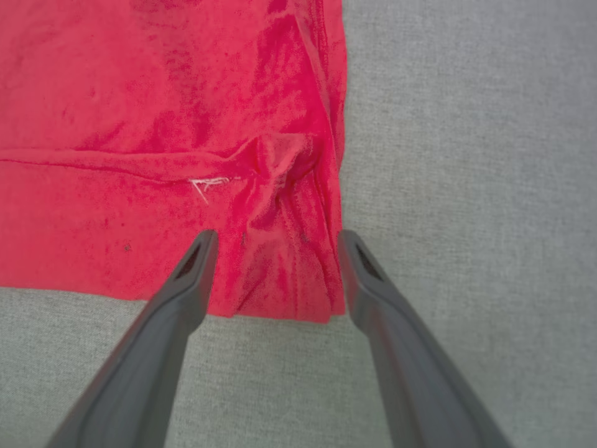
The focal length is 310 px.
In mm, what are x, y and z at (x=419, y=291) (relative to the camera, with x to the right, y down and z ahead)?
(62, 35, 163)

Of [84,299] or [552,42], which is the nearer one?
[84,299]

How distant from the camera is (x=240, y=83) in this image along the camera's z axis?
17.1cm

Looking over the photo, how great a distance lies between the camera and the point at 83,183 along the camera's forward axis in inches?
6.17

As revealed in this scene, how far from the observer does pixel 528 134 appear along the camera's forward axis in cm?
18.0

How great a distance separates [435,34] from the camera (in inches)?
7.44

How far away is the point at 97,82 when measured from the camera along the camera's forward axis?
0.170m

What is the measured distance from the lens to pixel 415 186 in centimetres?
17.0

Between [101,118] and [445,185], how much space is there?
0.198 m

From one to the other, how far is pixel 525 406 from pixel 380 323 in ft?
0.477

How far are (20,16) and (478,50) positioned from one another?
30.0 centimetres

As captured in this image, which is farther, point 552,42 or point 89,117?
point 552,42

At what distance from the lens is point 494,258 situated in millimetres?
168

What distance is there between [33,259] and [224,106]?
0.136m

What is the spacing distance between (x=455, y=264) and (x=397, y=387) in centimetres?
11.8

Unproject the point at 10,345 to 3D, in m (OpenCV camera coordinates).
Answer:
(-0.162, 0.069, 0.153)

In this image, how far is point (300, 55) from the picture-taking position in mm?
174

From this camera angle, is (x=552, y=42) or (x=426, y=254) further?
(x=552, y=42)

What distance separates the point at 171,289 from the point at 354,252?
5.4 centimetres

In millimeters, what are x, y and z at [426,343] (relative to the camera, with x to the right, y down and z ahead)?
(28, 26, 69)

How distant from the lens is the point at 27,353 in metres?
0.153
